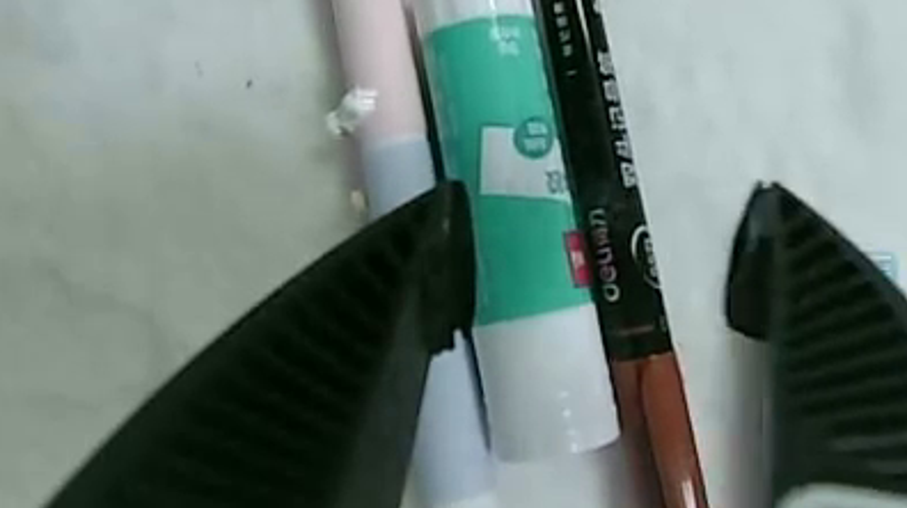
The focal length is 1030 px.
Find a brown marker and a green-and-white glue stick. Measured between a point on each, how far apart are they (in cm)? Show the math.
Brown marker: pixel (589, 131), depth ~ 17.6 cm
Green-and-white glue stick: pixel (516, 245), depth ~ 16.6 cm
Difference in the image plane ~ 2.2 cm
Depth difference = 17.6 - 16.6 = 1.0 cm
Distance = sqrt(difference in the image plane**2 + depth difference**2) = sqrt(2.2**2 + 1.0**2) = 2.4 cm
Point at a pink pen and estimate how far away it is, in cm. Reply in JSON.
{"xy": [349, 14], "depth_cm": 18.3}
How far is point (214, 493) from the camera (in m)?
0.085
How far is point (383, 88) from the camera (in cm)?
18.1
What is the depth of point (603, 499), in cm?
17.3
